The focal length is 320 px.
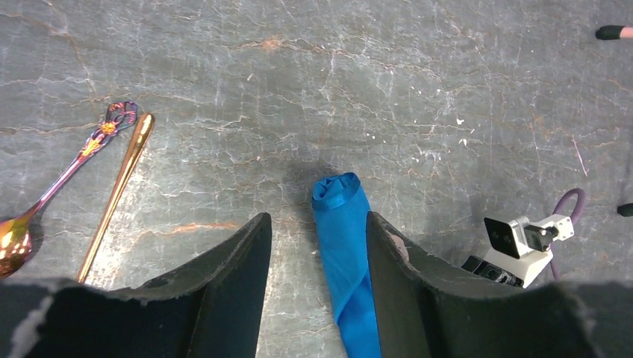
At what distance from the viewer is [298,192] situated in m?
0.308

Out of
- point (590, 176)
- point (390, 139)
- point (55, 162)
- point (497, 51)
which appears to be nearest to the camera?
point (55, 162)

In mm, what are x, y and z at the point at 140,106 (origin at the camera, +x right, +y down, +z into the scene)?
(-145, -59, 256)

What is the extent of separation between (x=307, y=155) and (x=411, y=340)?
9.65 inches

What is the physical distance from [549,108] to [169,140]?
1.550 ft

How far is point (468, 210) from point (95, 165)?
0.383 m

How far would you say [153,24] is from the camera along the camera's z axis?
25.7 centimetres

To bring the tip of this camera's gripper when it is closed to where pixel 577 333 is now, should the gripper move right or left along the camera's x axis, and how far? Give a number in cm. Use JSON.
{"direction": "right", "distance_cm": 2.7}

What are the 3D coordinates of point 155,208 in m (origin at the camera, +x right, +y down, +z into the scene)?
(-0.136, 0.023, 0.264)

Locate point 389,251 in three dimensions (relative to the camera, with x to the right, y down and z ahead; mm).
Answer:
(21, 22, 99)

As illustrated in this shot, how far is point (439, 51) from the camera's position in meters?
0.362

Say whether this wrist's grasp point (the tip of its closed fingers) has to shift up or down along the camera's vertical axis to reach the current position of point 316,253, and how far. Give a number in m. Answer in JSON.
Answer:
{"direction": "down", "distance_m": 0.054}

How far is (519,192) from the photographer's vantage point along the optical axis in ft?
1.380

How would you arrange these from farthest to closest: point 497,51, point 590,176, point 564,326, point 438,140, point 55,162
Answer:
point 590,176 → point 497,51 → point 438,140 → point 55,162 → point 564,326

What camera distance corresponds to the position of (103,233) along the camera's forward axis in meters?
0.250

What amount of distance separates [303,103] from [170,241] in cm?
16.9

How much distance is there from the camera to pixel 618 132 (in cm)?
49.4

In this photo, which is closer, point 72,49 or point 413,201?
point 72,49

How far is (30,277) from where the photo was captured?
0.235m

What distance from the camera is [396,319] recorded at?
0.293ft

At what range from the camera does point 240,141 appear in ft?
0.940

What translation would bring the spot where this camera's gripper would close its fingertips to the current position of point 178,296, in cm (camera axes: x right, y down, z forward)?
(-2.4, 0.3, -9.1)

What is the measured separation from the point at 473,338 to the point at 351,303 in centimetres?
26.7

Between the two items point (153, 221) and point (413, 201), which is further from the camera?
point (413, 201)

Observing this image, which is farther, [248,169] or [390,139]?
[390,139]

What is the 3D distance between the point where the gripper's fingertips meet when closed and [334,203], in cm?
11.5

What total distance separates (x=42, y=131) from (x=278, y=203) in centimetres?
18.6
